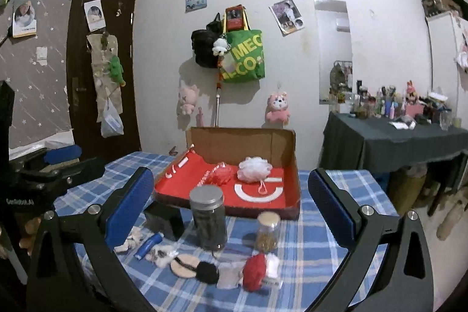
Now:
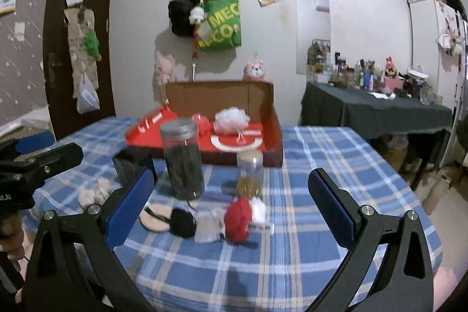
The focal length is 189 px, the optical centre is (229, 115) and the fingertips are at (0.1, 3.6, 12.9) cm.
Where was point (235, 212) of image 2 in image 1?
[252, 268]
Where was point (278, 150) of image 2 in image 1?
[295, 207]
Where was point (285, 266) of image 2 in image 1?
[288, 309]
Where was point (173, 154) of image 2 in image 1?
[201, 218]
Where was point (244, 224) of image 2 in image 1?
[259, 279]
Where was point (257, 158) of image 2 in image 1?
[275, 223]
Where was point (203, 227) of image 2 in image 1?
[225, 277]
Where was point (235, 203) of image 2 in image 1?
[253, 258]
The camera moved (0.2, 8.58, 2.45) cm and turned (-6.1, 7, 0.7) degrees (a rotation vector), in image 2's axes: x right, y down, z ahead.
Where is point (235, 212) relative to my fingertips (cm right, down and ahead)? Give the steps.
In image 1: (252, 268)
Lens distortion: too large to triangulate
Depth by eye ≈ 21.7 cm
Right of the camera ≈ 0.6 cm
Down from the camera ≈ 12.3 cm
Offset = (right, down, depth) - fingertips = (0.6, 12.3, 21.7) - (0.1, 3.6, 12.9) = (0.5, 8.7, 8.8) cm
Between the fingers? no
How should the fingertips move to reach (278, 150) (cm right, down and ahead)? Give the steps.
In image 1: (295, 207)
Lens distortion: too large to triangulate
Depth by eye ≈ 35.3 cm
Right of the camera ≈ 9.4 cm
Down from the camera ≈ 6.7 cm
Offset = (right, down, depth) - fingertips = (9.4, 6.7, 35.3) - (0.1, 3.6, 12.9) = (9.3, 3.1, 22.4) cm
Between the fingers? no
